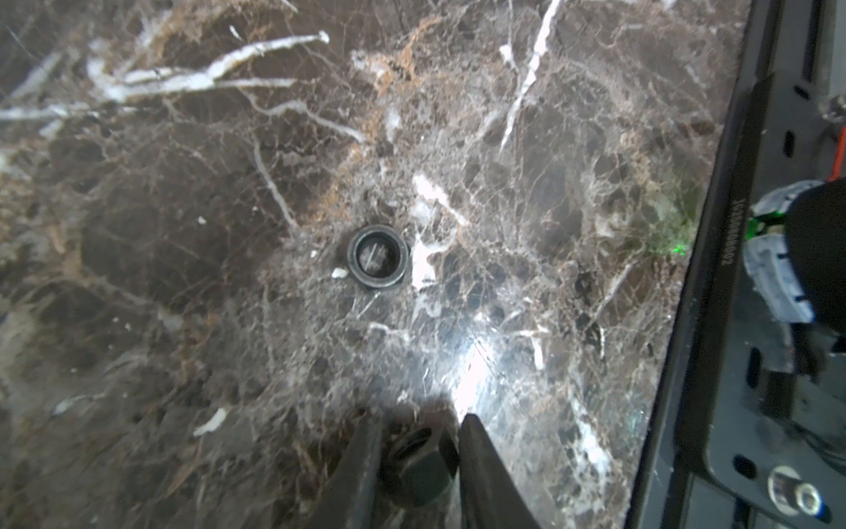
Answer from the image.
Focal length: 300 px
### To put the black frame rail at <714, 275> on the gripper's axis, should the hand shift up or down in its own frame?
Move the gripper up.

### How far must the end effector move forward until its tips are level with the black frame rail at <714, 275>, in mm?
Looks like 55mm.

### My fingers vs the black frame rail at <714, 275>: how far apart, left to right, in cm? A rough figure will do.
Approximately 13cm to the right.

